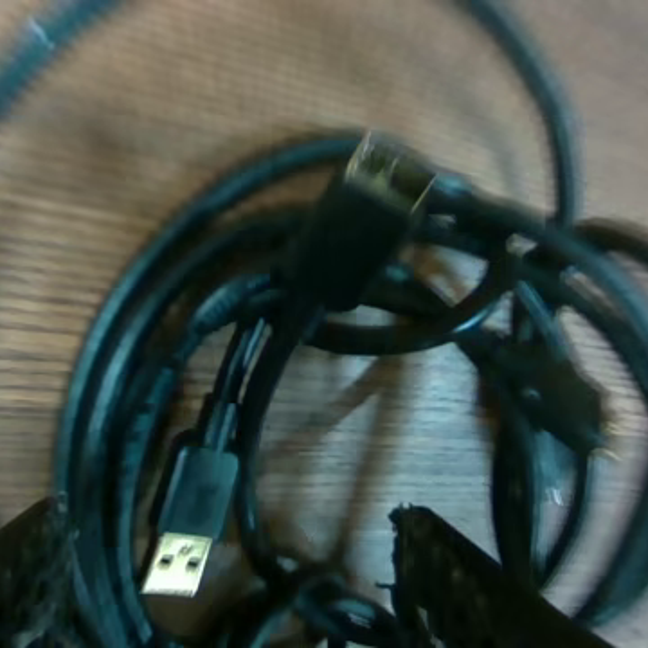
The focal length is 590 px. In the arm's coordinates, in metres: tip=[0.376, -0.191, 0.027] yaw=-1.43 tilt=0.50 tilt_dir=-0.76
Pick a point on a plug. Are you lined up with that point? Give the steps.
Plug: at (198, 494)
Spot straight below the gripper: (193, 480)
Gap right in the image ≈ 0.001 m
Gap up in the image ≈ -0.003 m
Image right, in the arm's axes = (cos(yaw), sin(yaw)) = (cos(-1.43), sin(-1.43)) = (0.140, -0.990)
Image up, in the arm's axes = (-sin(yaw), cos(yaw)) = (0.990, 0.140)
Move = gap right × image right + gap up × image up = 0.001 × (0.140, -0.990) + (-0.003) × (0.990, 0.140) = (-0.003, -0.001) m
Target = tip + move = (0.376, -0.191) + (-0.003, -0.001) = (0.373, -0.192) m
Length of the move = √((-0.003)² + (-0.001)²) = 0.003 m
Lined up (within 0.02 m)? 0.003 < 0.02, so yes
